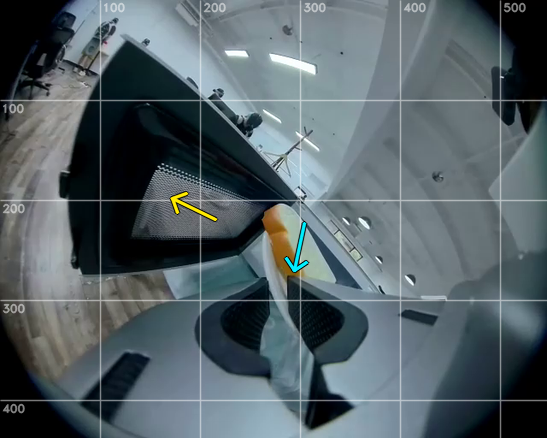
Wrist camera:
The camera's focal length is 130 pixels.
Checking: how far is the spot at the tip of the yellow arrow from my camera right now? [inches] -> 4.5 inches
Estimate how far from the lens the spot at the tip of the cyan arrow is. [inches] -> 4.3 inches
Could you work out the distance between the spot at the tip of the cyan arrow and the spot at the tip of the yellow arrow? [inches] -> 5.6 inches
